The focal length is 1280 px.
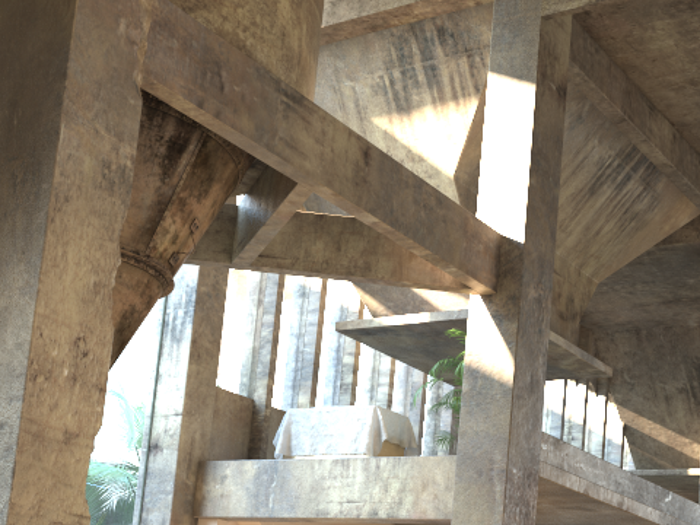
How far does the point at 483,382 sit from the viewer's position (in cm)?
1352

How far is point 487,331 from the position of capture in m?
13.7

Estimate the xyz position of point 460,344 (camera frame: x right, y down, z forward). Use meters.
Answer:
(1.51, 1.13, 17.67)

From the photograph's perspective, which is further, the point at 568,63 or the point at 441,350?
the point at 441,350

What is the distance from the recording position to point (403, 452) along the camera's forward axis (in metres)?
15.9

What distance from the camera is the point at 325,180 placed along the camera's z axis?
11.4 meters

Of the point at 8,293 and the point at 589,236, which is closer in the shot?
the point at 8,293

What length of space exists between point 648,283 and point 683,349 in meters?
3.02

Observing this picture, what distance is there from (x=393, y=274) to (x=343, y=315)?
5588 millimetres

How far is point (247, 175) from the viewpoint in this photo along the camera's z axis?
1304 centimetres

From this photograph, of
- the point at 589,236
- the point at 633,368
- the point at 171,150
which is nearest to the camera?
the point at 171,150

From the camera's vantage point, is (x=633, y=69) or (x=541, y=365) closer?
(x=541, y=365)

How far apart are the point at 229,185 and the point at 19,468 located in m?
5.24

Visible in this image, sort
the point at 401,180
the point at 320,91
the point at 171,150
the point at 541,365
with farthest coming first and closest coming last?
the point at 320,91, the point at 541,365, the point at 401,180, the point at 171,150

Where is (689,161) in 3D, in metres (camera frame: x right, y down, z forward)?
(4.76, -1.38, 18.60)

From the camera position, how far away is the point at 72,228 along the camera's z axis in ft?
25.1

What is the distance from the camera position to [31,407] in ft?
23.6

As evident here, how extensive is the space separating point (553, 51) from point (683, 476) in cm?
1351

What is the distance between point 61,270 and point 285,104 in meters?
3.89

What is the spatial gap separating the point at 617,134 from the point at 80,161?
11584 millimetres

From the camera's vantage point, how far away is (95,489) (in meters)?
56.0

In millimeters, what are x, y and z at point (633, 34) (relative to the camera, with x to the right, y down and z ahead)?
(3357, -2646, 15953)

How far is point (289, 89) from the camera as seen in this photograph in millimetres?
11079
